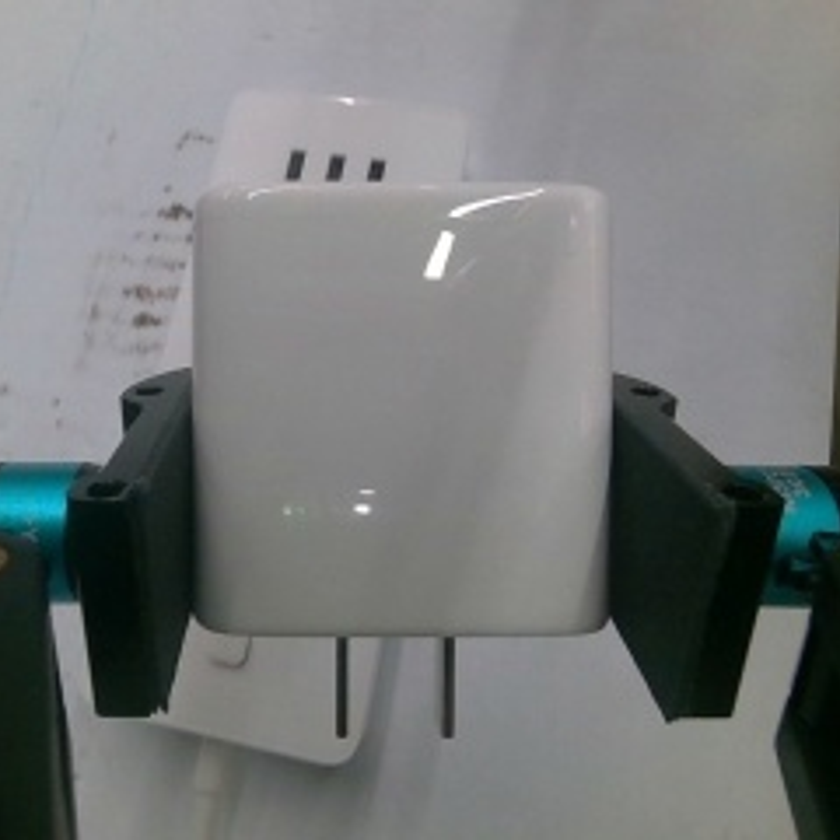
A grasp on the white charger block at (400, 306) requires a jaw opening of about 48 mm.
